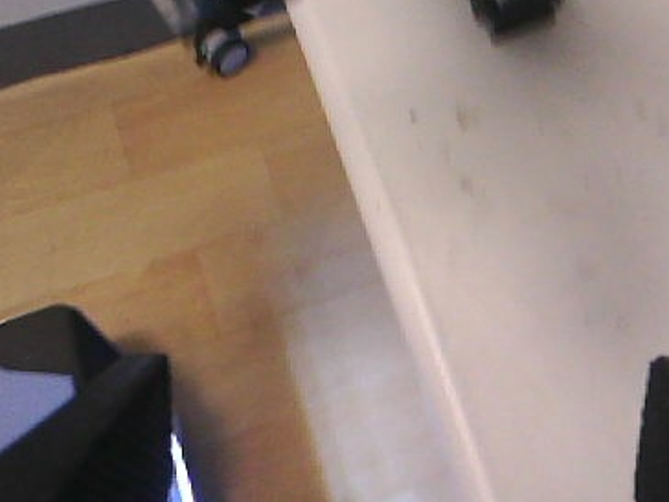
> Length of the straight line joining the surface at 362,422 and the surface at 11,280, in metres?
0.448
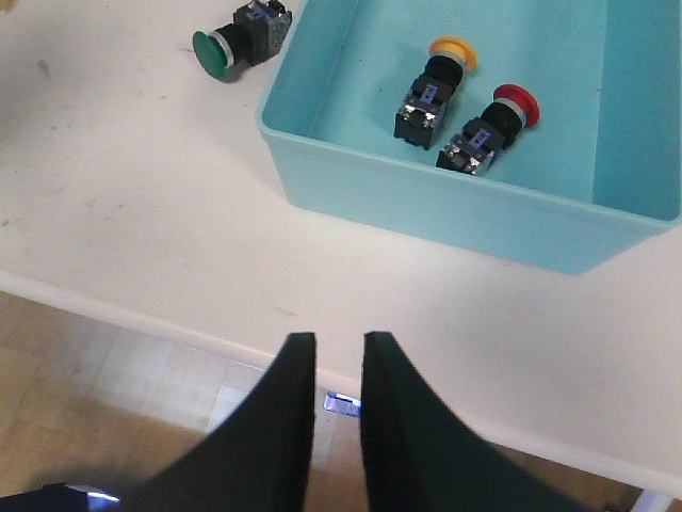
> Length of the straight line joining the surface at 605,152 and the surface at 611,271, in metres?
0.088
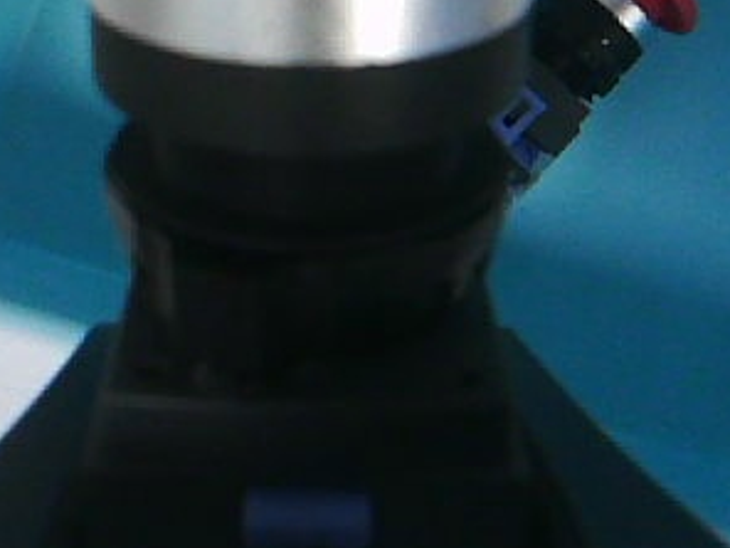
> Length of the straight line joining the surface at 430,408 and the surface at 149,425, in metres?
0.020
